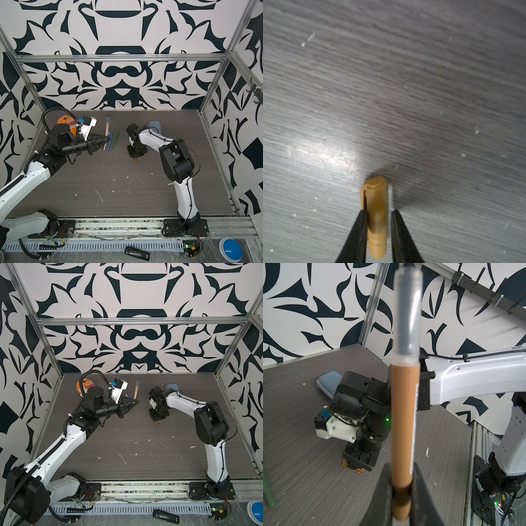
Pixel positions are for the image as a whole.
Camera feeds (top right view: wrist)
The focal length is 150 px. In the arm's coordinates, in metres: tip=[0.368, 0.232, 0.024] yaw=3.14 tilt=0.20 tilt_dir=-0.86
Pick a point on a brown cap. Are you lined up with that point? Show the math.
Brown cap: pixel (376, 193)
Where the gripper would land: (378, 217)
Offset right in the picture ≈ -0.001 m
Offset up in the picture ≈ 0.018 m
Picture right, in the arm's axes = (cos(yaw), sin(yaw)) = (cos(3.14), sin(3.14)) = (-1.000, 0.002)
Picture up, in the arm's axes = (-sin(yaw), cos(yaw)) = (-0.002, -1.000)
Move = offset right * picture right + offset up * picture up = -0.001 * (-1.000, 0.002) + 0.018 * (-0.002, -1.000) = (0.001, -0.018) m
New position = tip + move = (0.368, 0.232) + (0.001, -0.018) = (0.369, 0.214) m
Length of the move = sqrt(0.001^2 + (-0.018)^2) = 0.018 m
Lined up (within 0.02 m)? 0.018 < 0.02, so yes
